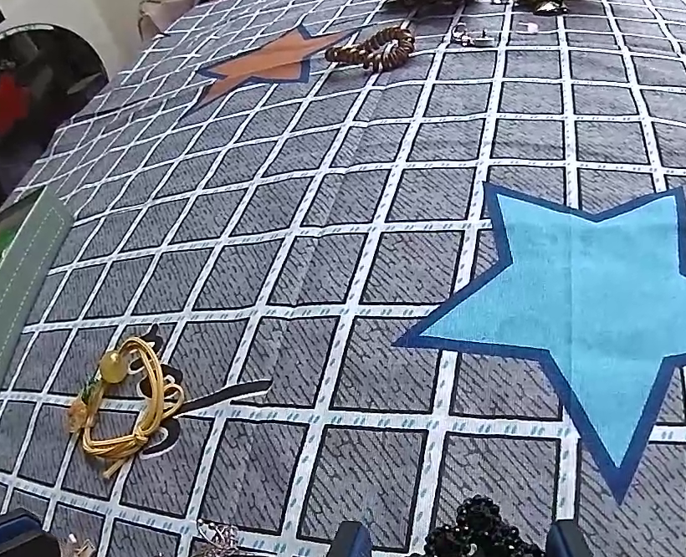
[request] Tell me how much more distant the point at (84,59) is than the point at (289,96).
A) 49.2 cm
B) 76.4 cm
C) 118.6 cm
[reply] B
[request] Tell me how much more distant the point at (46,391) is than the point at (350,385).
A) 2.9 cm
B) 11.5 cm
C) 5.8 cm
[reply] C
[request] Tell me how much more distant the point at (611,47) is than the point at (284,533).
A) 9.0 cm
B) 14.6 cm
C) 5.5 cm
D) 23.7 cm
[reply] B
